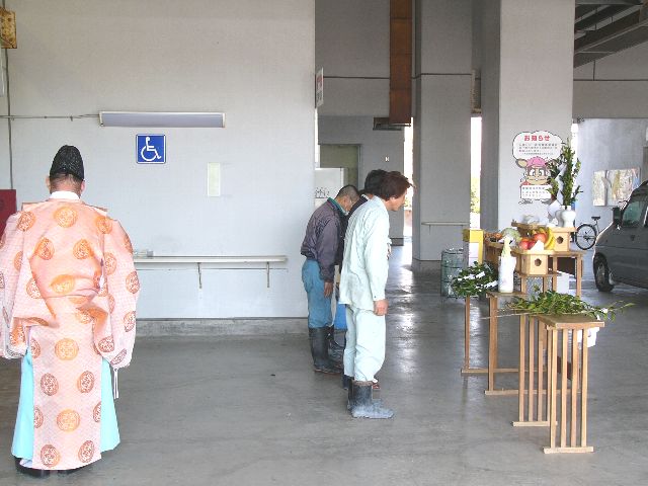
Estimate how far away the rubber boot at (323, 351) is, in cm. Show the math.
Edges: (322, 327), (329, 374)
Real size ~ 39.1 cm
Apparent size = sqrt((329 - 322)**2 + (374 - 327)**2) = 48 px
Focal length ~ 860 px
Depth = focal length * real size / apparent size = 860 * 39.1 / 48 = 700.5 cm
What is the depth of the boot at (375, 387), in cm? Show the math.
Edges: (342, 386), (380, 386)
Real size ~ 26.6 cm
Apparent size = 380 - 342 = 38 px
Depth = focal length * real size / apparent size = 860 * 26.6 / 38 = 602.0 cm
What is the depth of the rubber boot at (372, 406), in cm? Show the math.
Edges: (350, 412), (393, 412)
Real size ~ 29.0 cm
Apparent size = 393 - 350 = 43 px
Depth = focal length * real size / apparent size = 860 * 29.0 / 43 = 580.0 cm
